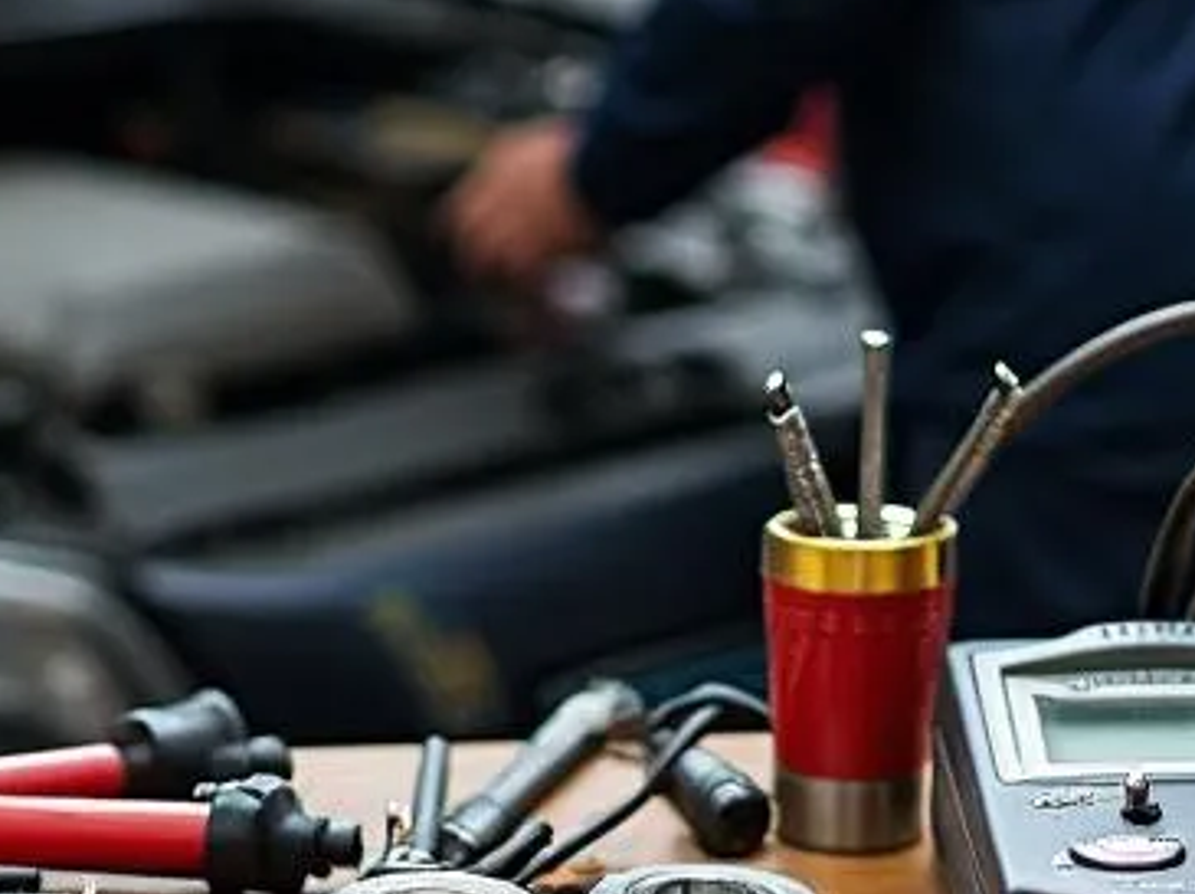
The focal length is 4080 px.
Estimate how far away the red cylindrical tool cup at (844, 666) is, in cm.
150.8
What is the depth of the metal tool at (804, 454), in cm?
151.4
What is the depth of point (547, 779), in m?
1.57
